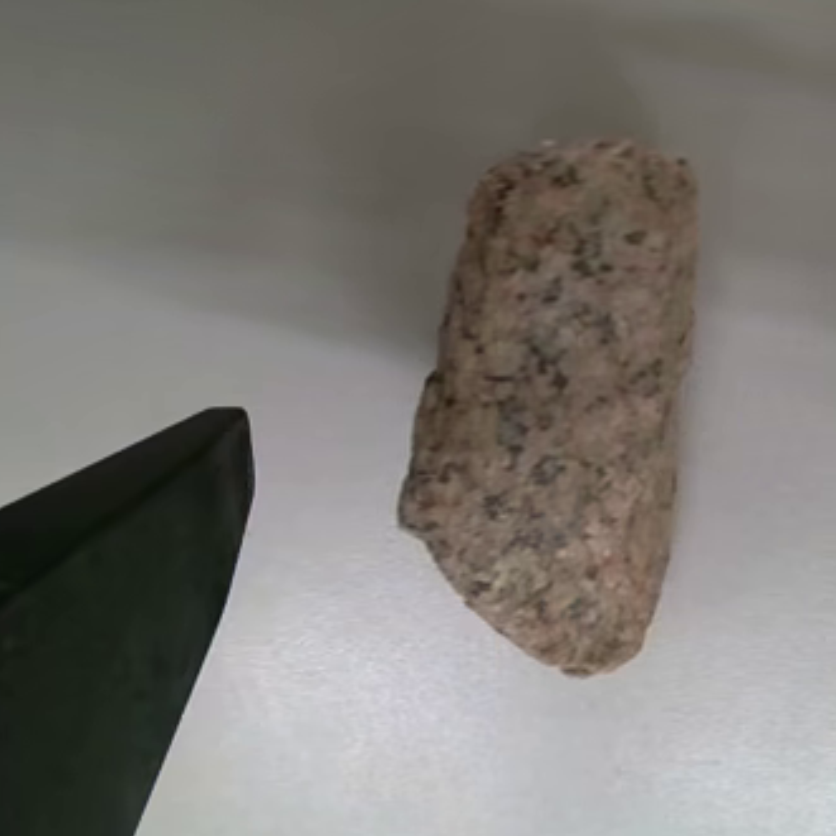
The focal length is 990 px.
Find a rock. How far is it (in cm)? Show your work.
Pixel: (541, 478)
Opposite edges: (522, 648), (572, 147)
Size in pixels = √((572 − 522)² + (648 − 147)²) = 503 px
Actual size ≈ 5.8 cm
Distance from the camera = focal length × actual size / size in pixels = 990 × 5.8 / 503 = 11.4 cm
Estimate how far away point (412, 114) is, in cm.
14.1
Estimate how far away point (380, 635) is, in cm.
14.8
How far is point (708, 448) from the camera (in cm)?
14.1
